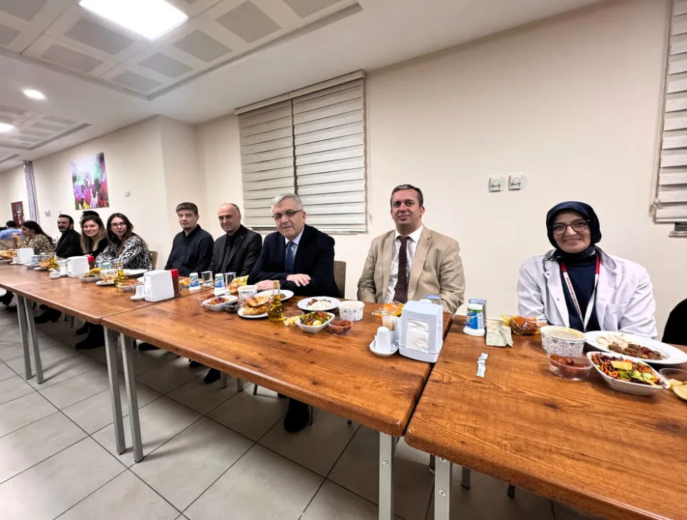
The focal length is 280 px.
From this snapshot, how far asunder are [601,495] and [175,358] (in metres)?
2.80

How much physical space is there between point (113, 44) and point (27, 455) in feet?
9.90

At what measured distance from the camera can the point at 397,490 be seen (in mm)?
1234

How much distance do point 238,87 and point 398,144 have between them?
1.91 metres

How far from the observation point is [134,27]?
2158mm

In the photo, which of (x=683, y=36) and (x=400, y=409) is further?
(x=683, y=36)

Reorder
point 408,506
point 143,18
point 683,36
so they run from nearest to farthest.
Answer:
point 408,506 < point 683,36 < point 143,18

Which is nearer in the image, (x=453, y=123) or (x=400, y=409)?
(x=400, y=409)

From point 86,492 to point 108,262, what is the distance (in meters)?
1.72

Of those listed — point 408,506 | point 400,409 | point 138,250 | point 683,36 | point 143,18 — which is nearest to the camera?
point 400,409

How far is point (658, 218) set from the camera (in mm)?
1904

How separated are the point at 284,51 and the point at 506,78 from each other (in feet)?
6.19

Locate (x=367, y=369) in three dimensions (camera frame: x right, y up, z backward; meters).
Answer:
(0.07, -0.33, -0.83)

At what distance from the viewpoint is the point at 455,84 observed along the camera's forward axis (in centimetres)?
244

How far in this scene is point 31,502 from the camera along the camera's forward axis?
3.93 feet

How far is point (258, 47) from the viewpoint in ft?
7.95

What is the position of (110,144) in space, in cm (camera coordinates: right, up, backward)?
(-380, 188, -448)

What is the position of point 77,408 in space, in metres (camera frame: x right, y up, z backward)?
(-1.74, -0.97, -1.80)

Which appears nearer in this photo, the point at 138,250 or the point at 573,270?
the point at 573,270

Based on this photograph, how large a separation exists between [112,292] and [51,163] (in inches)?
249

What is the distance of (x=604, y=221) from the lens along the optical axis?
6.77 feet

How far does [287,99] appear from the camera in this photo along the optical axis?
3.28m

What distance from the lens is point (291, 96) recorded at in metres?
3.21
